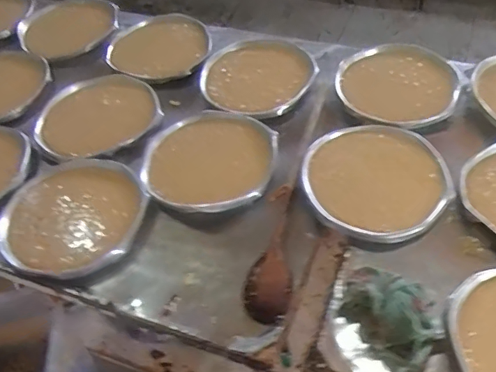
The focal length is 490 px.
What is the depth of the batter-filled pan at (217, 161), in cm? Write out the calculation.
Edge pixels: (142, 159), (276, 159)
True size ≈ 20.4 cm
Apparent size = 276 − 142 = 134 px
Distance from the camera = focal length × true size / apparent size = 490 × 20.4 / 134 = 74.6 cm
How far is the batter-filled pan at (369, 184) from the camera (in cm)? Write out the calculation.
Edge pixels: (301, 184), (453, 184)
True size ≈ 21.2 cm
Apparent size = 453 − 301 = 152 px
Distance from the camera = focal length × true size / apparent size = 490 × 21.2 / 152 = 68.3 cm
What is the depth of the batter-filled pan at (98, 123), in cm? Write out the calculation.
Edge pixels: (33, 132), (160, 102)
True size ≈ 22.2 cm
Apparent size = √((160 − 33)² + (132 − 102)²) = 130 px
Distance from the camera = focal length × true size / apparent size = 490 × 22.2 / 130 = 83.7 cm
